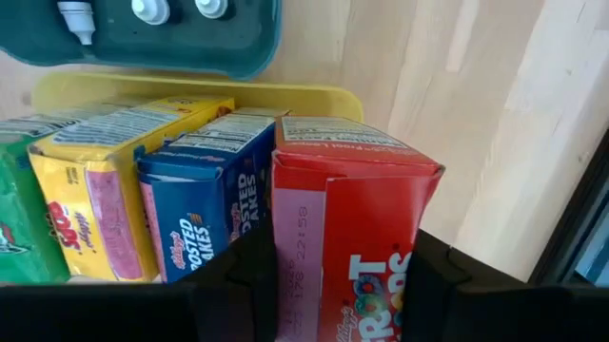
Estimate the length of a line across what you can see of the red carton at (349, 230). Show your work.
Real size: about 3.4 cm
Opposite edges: (274, 227), (415, 233)
Size in the image = sqrt((415 - 274)^2 + (233 - 227)^2) = 141 px
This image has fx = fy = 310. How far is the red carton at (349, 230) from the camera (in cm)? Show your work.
Distance from the camera = focal length * real size / size in the image = 310 * 3.4 / 141 = 7.5 cm
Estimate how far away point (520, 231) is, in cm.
30.5
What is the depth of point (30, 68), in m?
0.223
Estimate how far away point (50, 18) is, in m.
0.194
